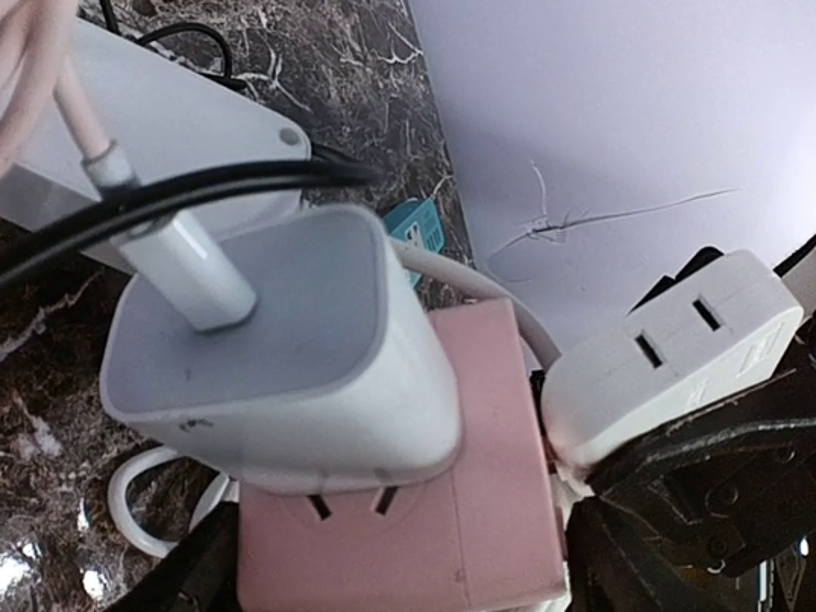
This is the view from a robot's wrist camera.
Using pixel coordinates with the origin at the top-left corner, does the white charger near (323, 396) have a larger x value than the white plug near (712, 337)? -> no
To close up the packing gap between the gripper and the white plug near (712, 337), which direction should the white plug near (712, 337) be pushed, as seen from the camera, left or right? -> left
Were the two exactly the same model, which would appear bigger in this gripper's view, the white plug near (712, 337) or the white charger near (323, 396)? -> the white charger
